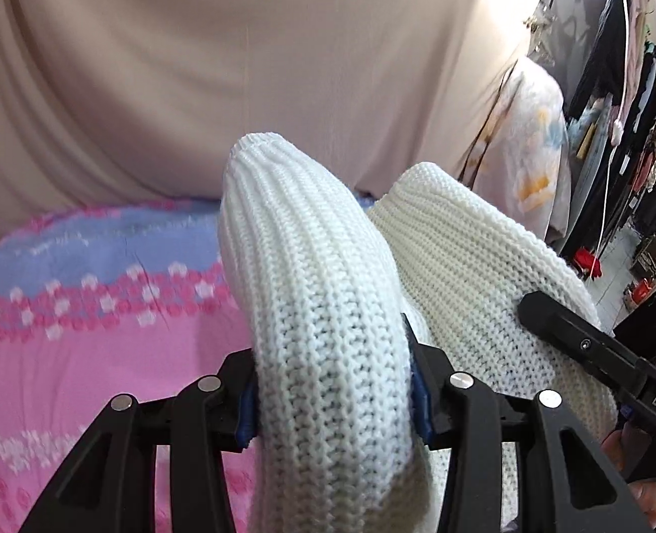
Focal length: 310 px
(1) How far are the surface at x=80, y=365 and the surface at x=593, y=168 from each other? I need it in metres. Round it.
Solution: 1.16
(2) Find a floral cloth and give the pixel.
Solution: x=530, y=152
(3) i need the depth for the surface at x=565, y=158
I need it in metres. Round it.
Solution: 0.56
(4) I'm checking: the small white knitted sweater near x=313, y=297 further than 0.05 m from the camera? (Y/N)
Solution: Y
